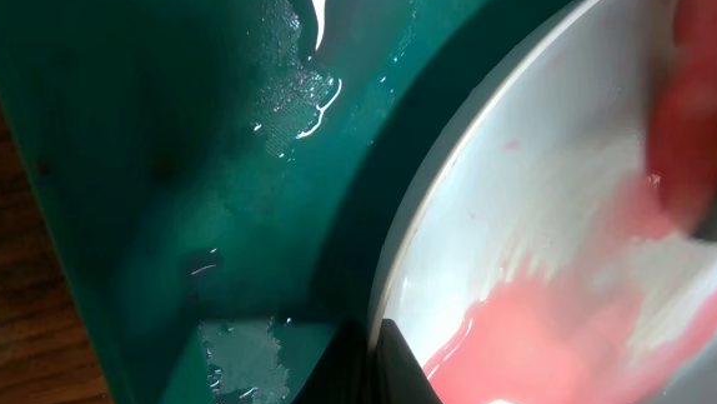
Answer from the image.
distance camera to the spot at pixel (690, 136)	11.0cm.
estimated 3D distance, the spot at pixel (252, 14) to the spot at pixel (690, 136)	11.9cm.
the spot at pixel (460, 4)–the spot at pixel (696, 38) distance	6.7cm.
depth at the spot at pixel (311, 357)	10.4cm.
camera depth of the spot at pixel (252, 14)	7.1cm.
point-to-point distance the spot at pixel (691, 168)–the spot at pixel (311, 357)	11.9cm.
